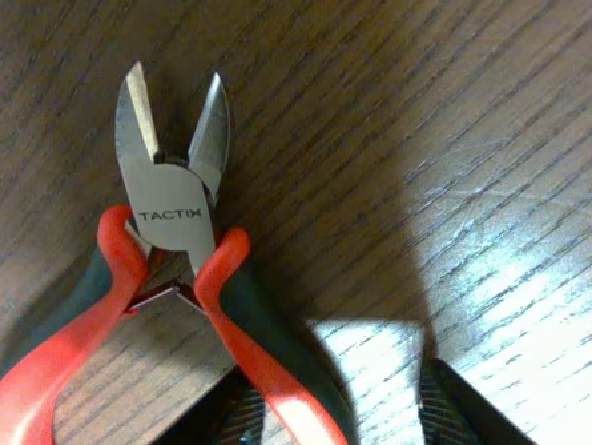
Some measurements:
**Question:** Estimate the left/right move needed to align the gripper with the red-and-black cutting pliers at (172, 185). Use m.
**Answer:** 0.025 to the left

